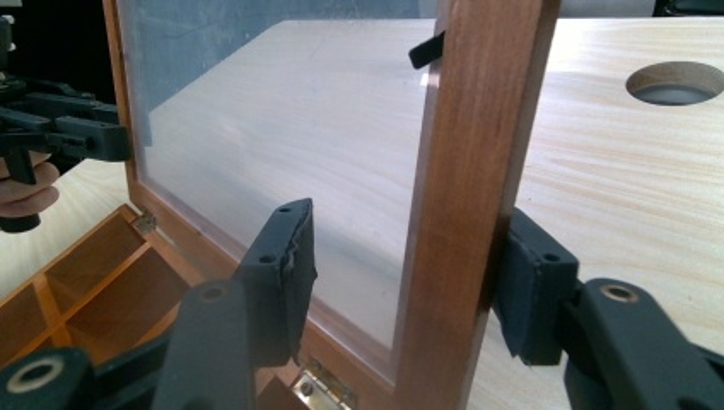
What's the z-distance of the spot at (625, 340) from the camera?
0.054 meters

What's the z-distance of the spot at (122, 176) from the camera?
0.416 meters

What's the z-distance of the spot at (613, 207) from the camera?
0.192 meters

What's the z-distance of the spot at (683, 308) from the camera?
0.151 meters

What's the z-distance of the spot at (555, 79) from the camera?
0.278 meters

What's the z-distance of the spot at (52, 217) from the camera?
0.404 meters

